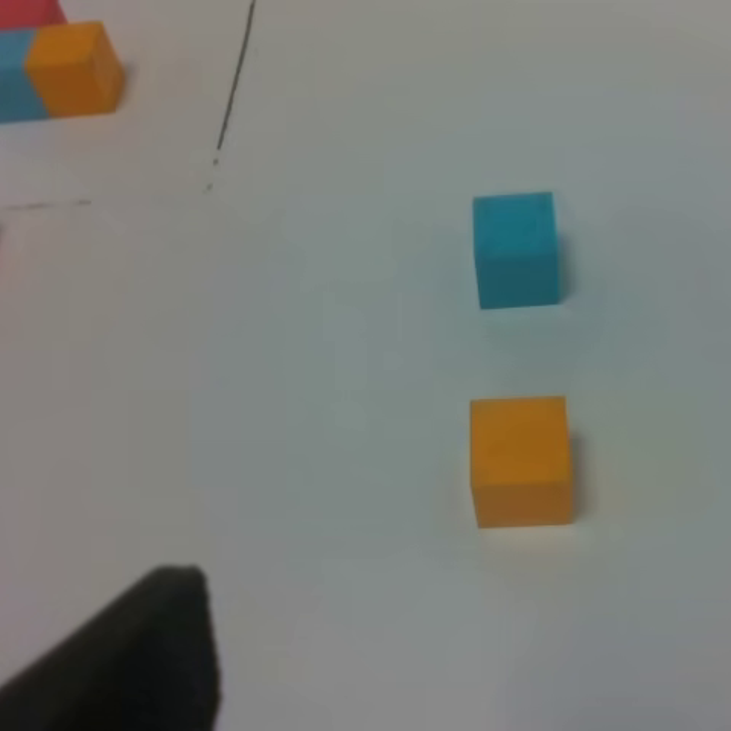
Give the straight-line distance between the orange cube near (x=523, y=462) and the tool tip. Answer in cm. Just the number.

24.4

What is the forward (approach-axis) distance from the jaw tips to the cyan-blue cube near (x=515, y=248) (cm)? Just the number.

32.3

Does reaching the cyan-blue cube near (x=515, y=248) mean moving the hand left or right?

right

